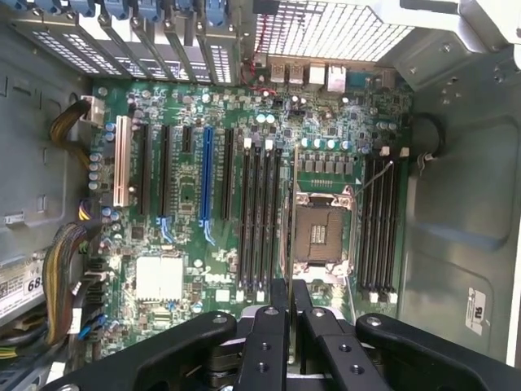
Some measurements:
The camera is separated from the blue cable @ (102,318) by 31.2 centimetres.
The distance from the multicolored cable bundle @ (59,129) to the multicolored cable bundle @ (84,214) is 7.5 centimetres.
